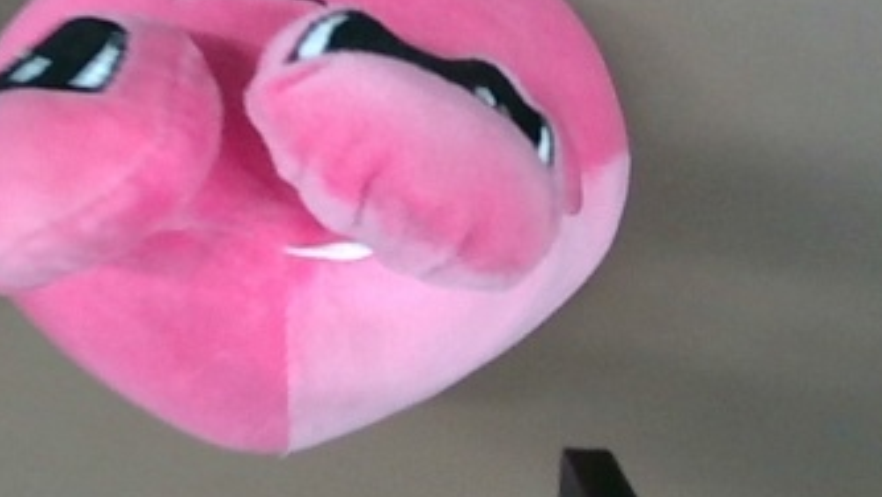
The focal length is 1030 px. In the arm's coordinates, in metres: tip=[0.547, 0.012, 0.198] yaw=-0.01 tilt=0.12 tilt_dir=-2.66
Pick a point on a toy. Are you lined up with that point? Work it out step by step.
Toy: at (286, 159)
Spot straight below the gripper: (308, 344)
Error right in the picture ≈ 0.002 m
Error up in the picture ≈ 0.048 m
Picture right, in the arm's axes = (cos(yaw), sin(yaw)) = (cos(-0.01), sin(-0.01)) = (1.000, -0.010)
Picture up, in the arm's axes = (-sin(yaw), cos(yaw)) = (0.010, 1.000)
Move = error right × picture right + error up × picture up = 0.002 × (1.000, -0.010) + 0.048 × (0.010, 1.000) = (0.002, 0.048) m
Target = tip + move = (0.547, 0.012) + (0.002, 0.048) = (0.549, 0.060) m
Distance to move = √(0.002² + 0.048²) = 0.048 m
Lined up (within 0.02 m)? 0.048 ≥ 0.02, so no
